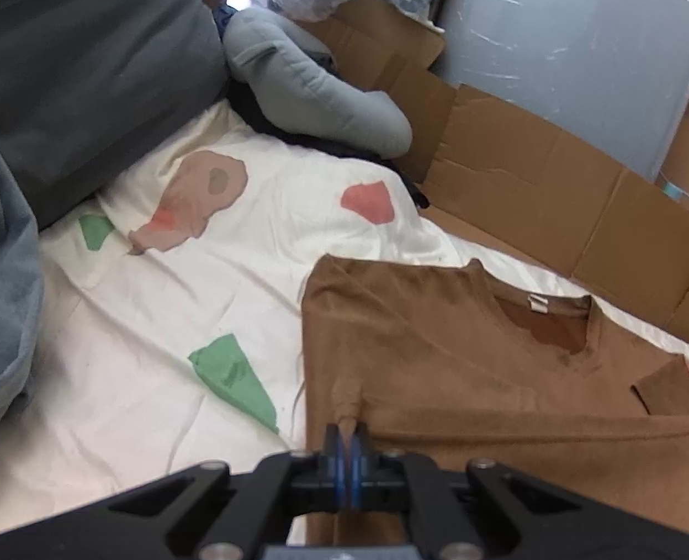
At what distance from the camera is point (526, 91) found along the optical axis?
1.869 ft

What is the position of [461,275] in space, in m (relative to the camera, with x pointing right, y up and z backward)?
(0.112, 0.006, -0.383)

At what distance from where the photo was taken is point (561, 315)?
41.7cm

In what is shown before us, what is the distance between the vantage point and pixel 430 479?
0.268ft

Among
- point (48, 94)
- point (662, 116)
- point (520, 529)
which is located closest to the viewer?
point (520, 529)

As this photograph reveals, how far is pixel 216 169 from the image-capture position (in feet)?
1.23

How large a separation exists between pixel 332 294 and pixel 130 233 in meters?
0.18

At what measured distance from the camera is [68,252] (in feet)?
0.91

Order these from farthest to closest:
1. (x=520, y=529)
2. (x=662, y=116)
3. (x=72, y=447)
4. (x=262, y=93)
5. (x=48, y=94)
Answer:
1. (x=662, y=116)
2. (x=262, y=93)
3. (x=48, y=94)
4. (x=72, y=447)
5. (x=520, y=529)

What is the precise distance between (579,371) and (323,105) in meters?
0.39

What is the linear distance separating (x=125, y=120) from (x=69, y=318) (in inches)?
7.41

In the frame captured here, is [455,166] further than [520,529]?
Yes

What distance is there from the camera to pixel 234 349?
249 millimetres

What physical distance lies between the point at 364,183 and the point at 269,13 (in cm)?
28.5

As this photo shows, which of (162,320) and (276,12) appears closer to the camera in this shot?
(162,320)

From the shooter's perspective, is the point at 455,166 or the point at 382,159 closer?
the point at 382,159

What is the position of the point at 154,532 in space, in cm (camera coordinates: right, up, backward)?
(-3.3, -4.3, -5.5)

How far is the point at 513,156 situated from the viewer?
59.9 cm

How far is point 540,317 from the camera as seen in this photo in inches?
15.81

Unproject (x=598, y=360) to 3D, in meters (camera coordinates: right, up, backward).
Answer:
(0.280, -0.081, -0.379)

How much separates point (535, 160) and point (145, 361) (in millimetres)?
613

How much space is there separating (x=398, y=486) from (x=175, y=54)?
0.40 metres

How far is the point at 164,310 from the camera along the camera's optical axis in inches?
10.17
